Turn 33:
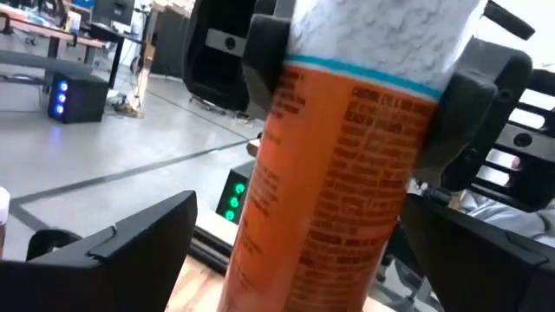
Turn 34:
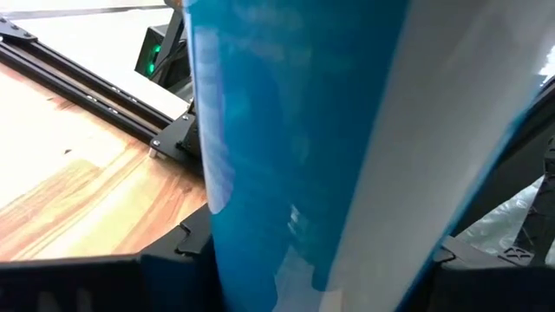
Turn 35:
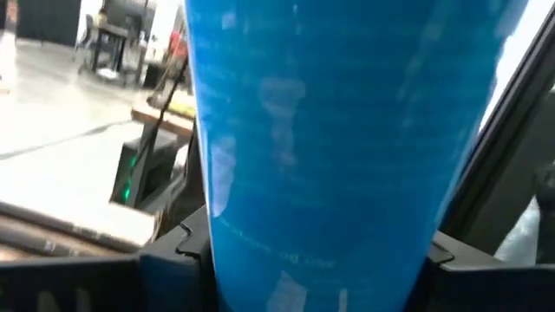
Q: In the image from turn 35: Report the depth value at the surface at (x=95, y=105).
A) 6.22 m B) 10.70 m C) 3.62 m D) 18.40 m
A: C
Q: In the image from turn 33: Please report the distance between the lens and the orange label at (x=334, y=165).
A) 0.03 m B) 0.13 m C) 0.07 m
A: C
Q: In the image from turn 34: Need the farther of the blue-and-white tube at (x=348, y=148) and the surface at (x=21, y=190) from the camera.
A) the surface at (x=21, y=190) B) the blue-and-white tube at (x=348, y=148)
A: A
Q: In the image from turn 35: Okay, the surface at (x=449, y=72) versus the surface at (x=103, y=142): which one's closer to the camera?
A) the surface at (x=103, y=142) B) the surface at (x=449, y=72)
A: B
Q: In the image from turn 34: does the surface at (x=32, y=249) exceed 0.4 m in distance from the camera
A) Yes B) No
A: B
